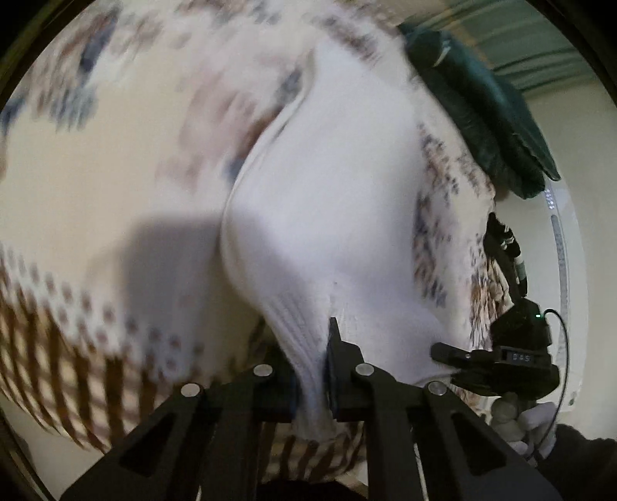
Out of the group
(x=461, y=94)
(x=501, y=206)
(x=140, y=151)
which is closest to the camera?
(x=140, y=151)

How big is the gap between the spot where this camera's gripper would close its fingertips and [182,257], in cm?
11.1

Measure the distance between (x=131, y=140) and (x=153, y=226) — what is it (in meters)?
0.086

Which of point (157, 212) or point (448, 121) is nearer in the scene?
point (157, 212)

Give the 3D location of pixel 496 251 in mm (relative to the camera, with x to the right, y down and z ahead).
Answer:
(600, -27, 585)

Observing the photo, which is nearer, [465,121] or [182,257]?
[182,257]

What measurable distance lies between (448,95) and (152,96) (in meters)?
0.841

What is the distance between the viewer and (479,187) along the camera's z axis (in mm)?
641

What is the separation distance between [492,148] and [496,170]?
0.124m

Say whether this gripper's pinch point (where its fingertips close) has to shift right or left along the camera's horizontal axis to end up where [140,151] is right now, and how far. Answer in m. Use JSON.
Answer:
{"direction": "left", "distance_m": 0.145}

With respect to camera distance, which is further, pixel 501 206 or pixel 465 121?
pixel 501 206

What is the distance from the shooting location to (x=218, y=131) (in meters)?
0.189

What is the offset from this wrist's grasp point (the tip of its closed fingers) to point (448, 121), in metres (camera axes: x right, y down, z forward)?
(0.459, -0.492, 0.453)

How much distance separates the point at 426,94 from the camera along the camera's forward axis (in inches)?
20.77

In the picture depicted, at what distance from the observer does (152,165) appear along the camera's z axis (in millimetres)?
155

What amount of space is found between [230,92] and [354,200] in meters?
0.195

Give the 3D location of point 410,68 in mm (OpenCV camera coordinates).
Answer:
(325, -614, 518)

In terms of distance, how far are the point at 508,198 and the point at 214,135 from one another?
127.6 cm

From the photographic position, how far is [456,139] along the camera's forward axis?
592 mm

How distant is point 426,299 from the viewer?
0.348 metres

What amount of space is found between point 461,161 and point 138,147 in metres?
0.773

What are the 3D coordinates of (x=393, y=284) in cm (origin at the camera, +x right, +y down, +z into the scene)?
(11.6, 3.5, 31.1)

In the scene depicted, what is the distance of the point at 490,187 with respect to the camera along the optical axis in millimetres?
753

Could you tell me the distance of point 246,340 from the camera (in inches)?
7.18

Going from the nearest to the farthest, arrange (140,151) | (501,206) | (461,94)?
(140,151)
(461,94)
(501,206)

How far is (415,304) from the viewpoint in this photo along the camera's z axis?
0.329 metres
